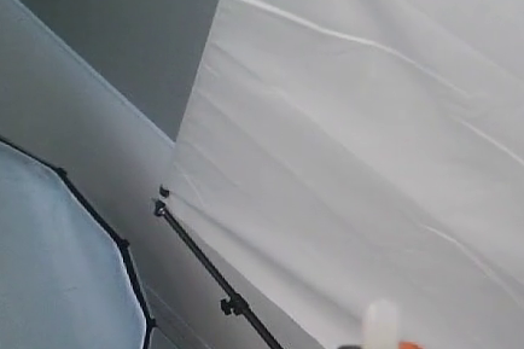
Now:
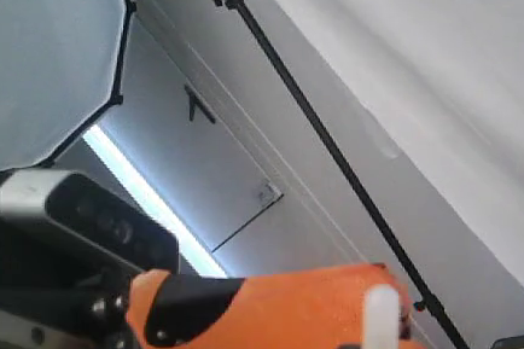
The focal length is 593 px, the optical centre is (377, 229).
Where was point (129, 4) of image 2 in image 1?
[150, 321]
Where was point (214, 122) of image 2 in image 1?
out of view
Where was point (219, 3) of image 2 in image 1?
[227, 311]
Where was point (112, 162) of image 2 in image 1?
out of view
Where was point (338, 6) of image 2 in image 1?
[327, 303]
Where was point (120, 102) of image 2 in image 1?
out of view
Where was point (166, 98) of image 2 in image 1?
out of view
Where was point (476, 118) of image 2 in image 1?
out of view
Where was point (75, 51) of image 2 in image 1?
out of view
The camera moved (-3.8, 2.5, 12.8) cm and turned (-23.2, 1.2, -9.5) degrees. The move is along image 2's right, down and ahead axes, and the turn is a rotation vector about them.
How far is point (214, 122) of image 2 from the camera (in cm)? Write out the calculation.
Same point in image 1: out of view, so can't triangulate
Depth by eye ≈ 181.5 cm
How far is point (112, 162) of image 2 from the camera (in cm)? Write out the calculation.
Same point in image 1: out of view, so can't triangulate
Depth by eye ≈ 224.0 cm
